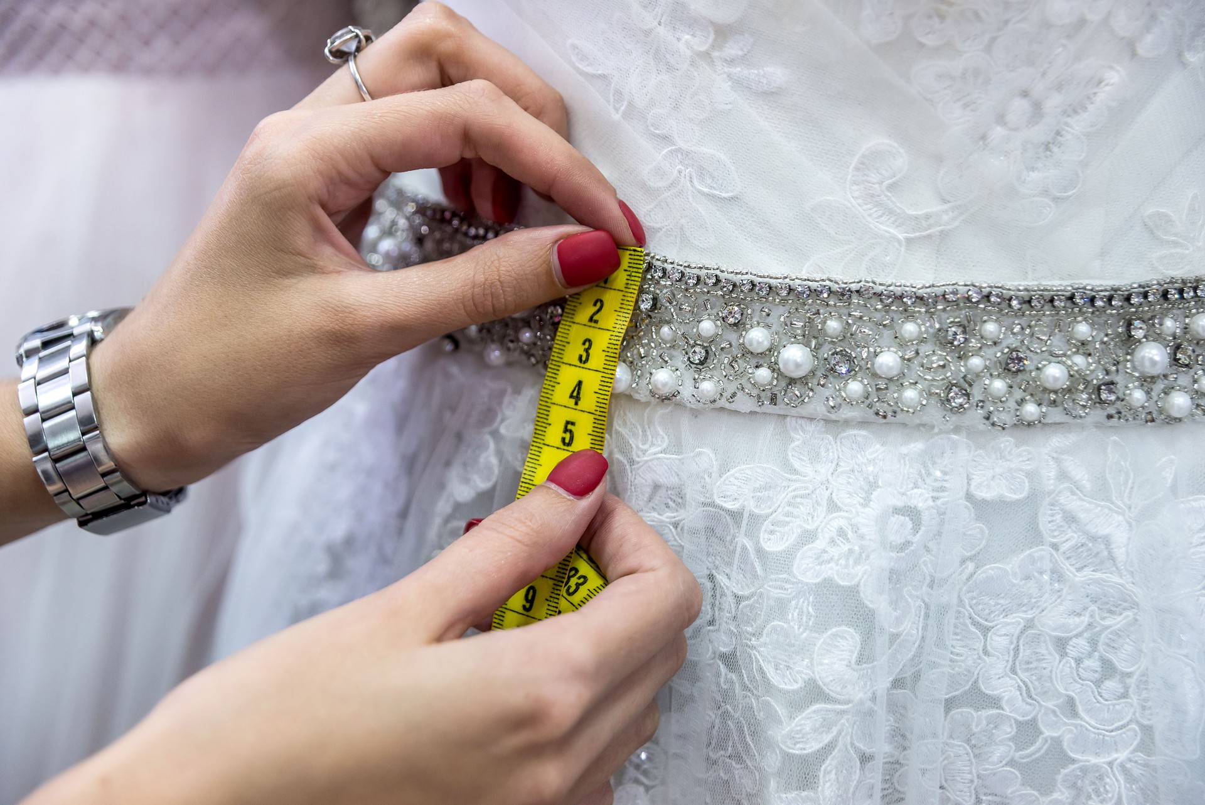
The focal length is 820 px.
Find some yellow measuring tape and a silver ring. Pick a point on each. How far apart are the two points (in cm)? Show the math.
Yellow measuring tape: pixel (576, 424), depth ~ 19.3 cm
Silver ring: pixel (348, 52), depth ~ 20.5 cm
Difference across the image ~ 10.9 cm
Depth difference = 20.5 - 19.3 = 1.2 cm
Distance = sqrt(difference across the image**2 + depth difference**2) = sqrt(10.9**2 + 1.2**2) = 11.0 cm
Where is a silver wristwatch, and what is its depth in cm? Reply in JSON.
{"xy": [77, 428], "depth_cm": 20.3}
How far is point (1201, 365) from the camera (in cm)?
17.2
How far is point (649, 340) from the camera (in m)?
0.187
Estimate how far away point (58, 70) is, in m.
0.265
